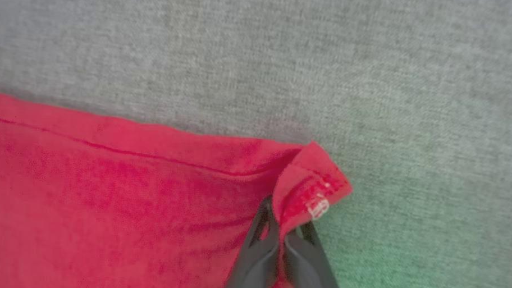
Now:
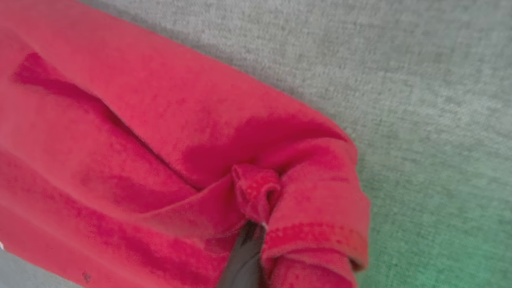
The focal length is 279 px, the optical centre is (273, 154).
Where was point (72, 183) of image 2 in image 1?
out of view
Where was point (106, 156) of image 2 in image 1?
out of view
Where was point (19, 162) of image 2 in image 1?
out of view
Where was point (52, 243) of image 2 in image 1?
out of view
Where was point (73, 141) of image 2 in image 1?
out of view
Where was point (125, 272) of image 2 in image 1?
out of view
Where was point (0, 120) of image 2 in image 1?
out of view
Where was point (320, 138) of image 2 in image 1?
moved
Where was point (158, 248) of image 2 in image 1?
out of view
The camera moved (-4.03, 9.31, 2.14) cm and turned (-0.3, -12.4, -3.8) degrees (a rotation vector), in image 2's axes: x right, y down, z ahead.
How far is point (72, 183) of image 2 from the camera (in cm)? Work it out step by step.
Match in image 1: out of view, so can't triangulate
Depth by eye ≈ 11.7 cm
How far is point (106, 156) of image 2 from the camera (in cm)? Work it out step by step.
Match in image 1: out of view, so can't triangulate
Depth by eye ≈ 11.1 cm
